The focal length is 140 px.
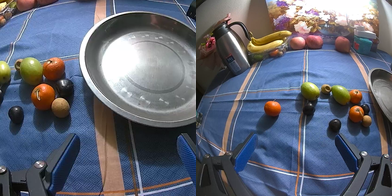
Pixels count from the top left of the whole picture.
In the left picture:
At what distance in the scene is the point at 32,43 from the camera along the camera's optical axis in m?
0.27

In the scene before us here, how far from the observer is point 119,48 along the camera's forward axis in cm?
23.7

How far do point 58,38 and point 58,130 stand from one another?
0.18 metres

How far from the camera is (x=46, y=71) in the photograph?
0.663 feet

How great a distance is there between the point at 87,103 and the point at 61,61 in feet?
0.25

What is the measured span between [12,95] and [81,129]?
0.467 feet

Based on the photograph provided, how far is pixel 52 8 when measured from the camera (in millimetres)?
327

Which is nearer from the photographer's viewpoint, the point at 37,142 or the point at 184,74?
the point at 37,142

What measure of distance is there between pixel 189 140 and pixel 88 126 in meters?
0.13

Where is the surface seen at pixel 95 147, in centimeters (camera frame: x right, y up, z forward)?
(-0.4, -6.2, 17.1)

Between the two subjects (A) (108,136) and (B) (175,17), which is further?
(B) (175,17)

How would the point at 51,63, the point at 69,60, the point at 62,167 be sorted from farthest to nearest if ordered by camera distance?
the point at 69,60 > the point at 51,63 > the point at 62,167

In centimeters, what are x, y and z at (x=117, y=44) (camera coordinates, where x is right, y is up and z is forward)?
(3.2, 9.7, 24.2)

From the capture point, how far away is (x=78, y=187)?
150 mm

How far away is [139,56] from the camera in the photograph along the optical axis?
226 millimetres

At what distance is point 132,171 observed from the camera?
5.97 inches

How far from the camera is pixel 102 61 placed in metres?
0.23
